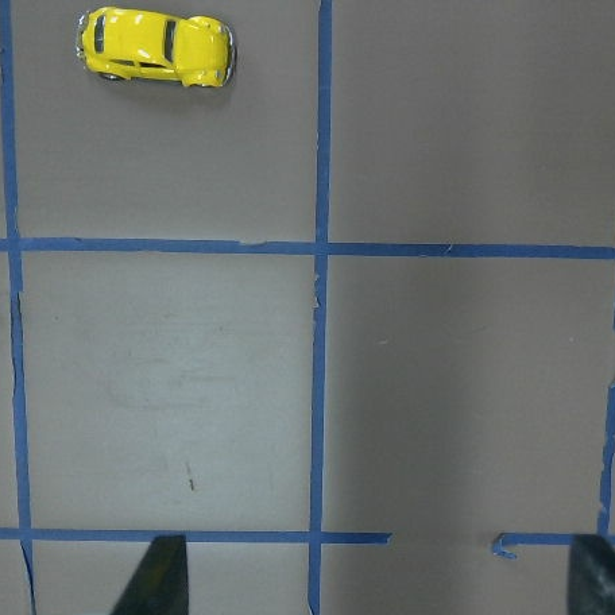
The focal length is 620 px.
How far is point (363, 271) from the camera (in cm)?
49.6
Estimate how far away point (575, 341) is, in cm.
50.5
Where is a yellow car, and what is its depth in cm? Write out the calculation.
Location: (122, 43)
Edge pixels: (77, 40), (233, 56)
Span in the image = sqrt((233 - 77)**2 + (56 - 40)**2) = 157 px
Physical span ~ 11.3 cm
Distance = focal length * physical span / span in the image = 620 * 11.3 / 157 = 44.6 cm
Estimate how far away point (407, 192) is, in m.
0.488
